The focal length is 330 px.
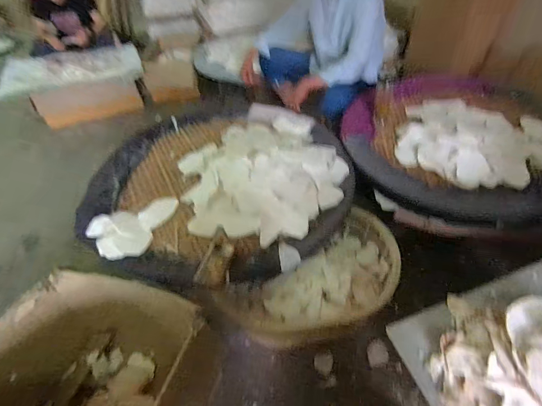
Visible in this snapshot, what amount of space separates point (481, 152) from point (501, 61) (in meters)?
0.942

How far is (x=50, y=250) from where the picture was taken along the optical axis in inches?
63.94

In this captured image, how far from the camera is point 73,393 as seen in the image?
3.155 feet

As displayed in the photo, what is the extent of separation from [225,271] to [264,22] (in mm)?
2098

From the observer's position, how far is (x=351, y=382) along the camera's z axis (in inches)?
38.11

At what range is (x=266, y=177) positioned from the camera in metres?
1.006

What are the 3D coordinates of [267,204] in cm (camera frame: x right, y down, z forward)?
(-0.8, 0.4, 99.2)

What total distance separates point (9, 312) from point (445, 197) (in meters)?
1.259

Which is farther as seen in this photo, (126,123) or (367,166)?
(126,123)

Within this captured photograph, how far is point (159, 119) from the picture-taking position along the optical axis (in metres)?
2.043

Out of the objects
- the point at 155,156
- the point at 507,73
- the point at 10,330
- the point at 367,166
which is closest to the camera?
the point at 10,330

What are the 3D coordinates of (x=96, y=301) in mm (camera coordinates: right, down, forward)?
(-550, 315, 1071)

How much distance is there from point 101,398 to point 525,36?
220.7 centimetres

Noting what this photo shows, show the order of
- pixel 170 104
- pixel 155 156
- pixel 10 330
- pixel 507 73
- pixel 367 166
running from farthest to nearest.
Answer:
pixel 170 104 → pixel 507 73 → pixel 155 156 → pixel 367 166 → pixel 10 330

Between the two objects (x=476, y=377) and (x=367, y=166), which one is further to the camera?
(x=367, y=166)

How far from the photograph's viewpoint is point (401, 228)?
108.0cm

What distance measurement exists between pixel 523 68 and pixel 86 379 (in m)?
2.173

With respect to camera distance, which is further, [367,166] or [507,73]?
[507,73]

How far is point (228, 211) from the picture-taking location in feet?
3.322

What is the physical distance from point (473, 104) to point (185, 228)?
46.65 inches

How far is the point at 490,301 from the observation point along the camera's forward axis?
1.779ft

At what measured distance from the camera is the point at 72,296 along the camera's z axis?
1.002 metres

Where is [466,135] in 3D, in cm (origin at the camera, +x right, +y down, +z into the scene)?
(64.9, -22.5, 104.3)
